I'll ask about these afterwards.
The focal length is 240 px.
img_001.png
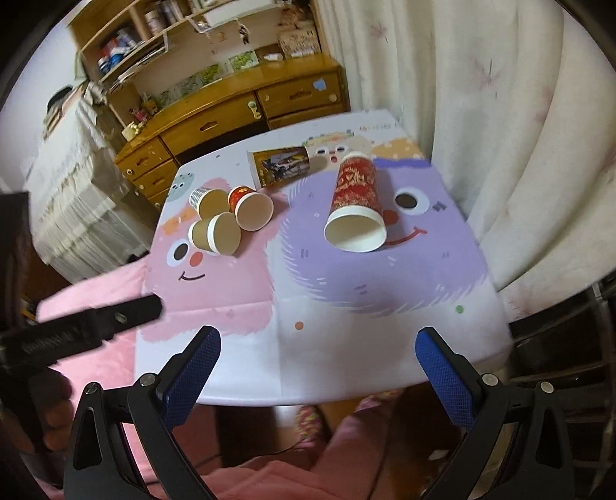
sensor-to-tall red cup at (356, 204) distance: 33.6cm
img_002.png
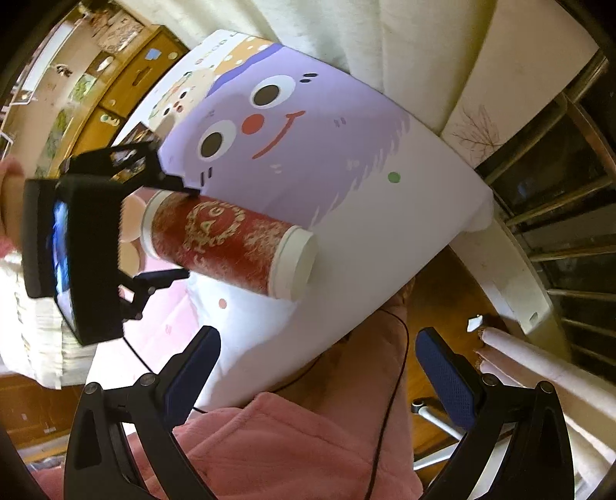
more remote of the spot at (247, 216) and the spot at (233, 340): the spot at (233, 340)
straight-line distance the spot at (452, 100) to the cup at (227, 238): 25.2cm
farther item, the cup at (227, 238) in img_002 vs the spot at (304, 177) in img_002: the spot at (304, 177) in img_002
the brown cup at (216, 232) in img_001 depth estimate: 39.9cm
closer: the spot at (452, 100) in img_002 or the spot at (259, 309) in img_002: the spot at (452, 100) in img_002
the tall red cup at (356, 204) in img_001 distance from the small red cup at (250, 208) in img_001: 20.5cm
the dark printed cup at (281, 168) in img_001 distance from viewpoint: 46.3cm
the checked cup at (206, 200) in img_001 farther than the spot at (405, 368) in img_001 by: 14.8cm
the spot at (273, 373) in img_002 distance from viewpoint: 26.2cm
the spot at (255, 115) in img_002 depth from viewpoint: 28.4cm
